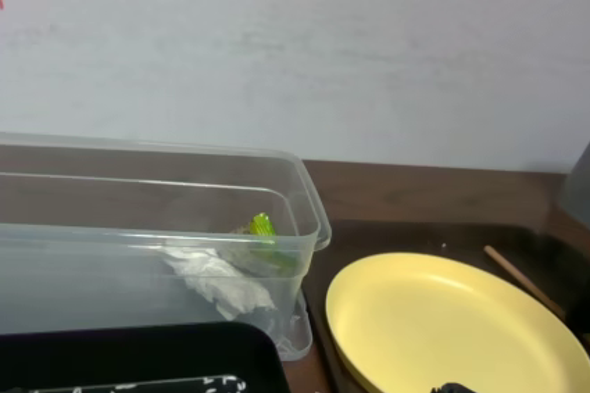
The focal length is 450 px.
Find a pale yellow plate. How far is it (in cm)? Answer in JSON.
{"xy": [436, 325], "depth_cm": 35.1}
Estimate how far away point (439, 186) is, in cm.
57.5
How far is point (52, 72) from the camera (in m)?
0.519
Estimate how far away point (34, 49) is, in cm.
50.3
